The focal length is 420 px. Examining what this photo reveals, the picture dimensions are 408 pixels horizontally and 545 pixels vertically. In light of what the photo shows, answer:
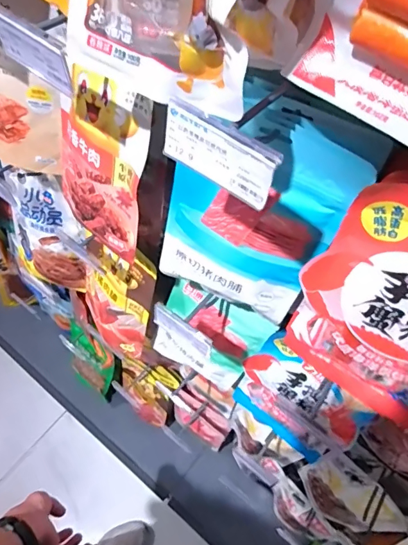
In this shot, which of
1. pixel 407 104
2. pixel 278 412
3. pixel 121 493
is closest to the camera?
pixel 407 104

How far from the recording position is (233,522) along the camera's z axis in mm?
1227

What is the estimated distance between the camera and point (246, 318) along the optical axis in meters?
0.62

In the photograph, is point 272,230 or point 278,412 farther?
point 278,412

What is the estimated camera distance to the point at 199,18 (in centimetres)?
21.9

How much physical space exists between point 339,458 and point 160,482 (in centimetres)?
63.8

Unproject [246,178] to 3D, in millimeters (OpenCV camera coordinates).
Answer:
(27, -60, 268)

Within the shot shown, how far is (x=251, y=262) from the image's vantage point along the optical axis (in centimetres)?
44.8

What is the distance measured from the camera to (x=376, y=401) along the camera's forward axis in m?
0.47

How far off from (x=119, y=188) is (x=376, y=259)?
0.27 meters

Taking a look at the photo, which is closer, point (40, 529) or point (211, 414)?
point (40, 529)

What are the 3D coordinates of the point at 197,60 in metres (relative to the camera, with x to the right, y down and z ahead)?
(-0.004, -0.125, 0.244)

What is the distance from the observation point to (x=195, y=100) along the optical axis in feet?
0.88

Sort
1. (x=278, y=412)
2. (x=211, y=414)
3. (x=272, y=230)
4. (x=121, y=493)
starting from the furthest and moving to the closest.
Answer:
(x=121, y=493) > (x=211, y=414) > (x=278, y=412) > (x=272, y=230)

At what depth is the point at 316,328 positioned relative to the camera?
0.46 m

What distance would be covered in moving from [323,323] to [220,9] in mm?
325

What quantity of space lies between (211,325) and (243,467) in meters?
0.77

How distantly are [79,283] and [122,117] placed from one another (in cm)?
49.7

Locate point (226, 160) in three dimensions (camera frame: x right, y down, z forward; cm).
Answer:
(1.4, -7.2, 26.8)

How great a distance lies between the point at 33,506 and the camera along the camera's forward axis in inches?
22.94

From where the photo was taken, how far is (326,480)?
88.5cm

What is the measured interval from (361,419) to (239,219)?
352 mm

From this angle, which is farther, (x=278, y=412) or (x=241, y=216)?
(x=278, y=412)
